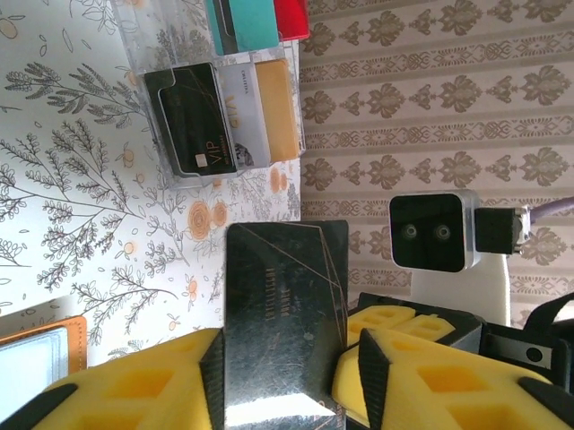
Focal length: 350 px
Q1. Depth reading at pixel [180, 113] (cm)? Roughly is fine. Format: JSON
A1. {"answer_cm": 28}

Q2. Of the two, the card near [282, 322] and pixel [117, 318], which one is farther back? Format: JSON
A2. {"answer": "pixel [117, 318]"}

Q3. Pick the nearer of pixel [33, 47] and pixel [536, 167]. Format: JSON
A3. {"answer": "pixel [33, 47]"}

Q4. Tell me the distance from the viewpoint to pixel [347, 30]. (Unit: cm) Roughly is fine. Format: JSON
A4. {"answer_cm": 71}

Q5. Guess how far pixel [328, 354] is from the lens. (Unit: cm) Roughly is fine. Format: JSON
A5. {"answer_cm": 12}

Q6. What's the 3D distance pixel [117, 318] to the card near [282, 322] (cm)? Roughly is fine. Format: JSON
A6. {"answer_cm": 19}

